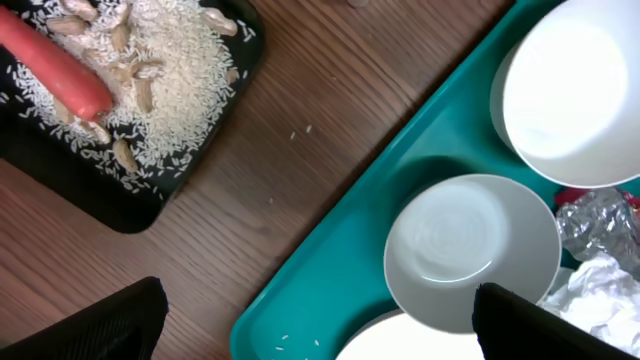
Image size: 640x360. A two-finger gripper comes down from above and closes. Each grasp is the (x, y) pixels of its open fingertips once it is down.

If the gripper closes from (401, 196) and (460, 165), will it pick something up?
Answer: No

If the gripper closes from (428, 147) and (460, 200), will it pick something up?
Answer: Yes

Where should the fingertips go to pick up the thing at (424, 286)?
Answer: [[443, 272], [469, 324]]

